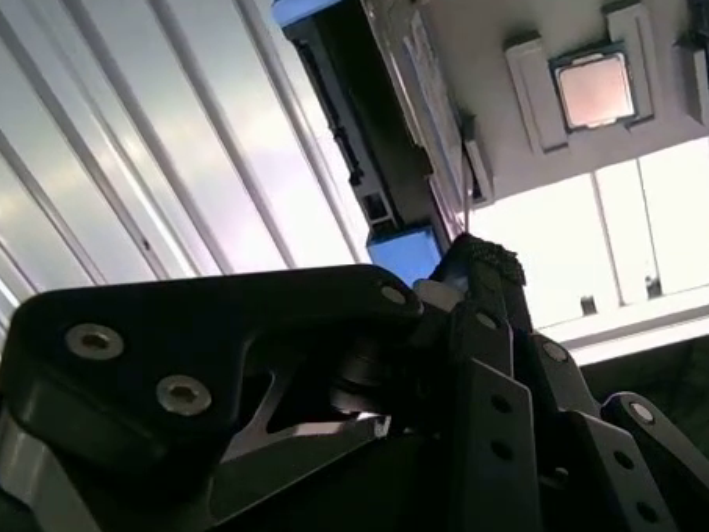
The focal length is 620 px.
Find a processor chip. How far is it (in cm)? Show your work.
Pixel: (593, 86)
Edge pixels: (587, 55), (604, 125)
Apparent size = √((604 − 587)² + (125 − 55)²) = 72 px
Real size ≈ 3.4 cm
Depth = focal length × real size / apparent size = 620 × 3.4 / 72 = 29.3 cm
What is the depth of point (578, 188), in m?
0.341
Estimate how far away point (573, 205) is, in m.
0.346
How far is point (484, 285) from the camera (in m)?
0.141
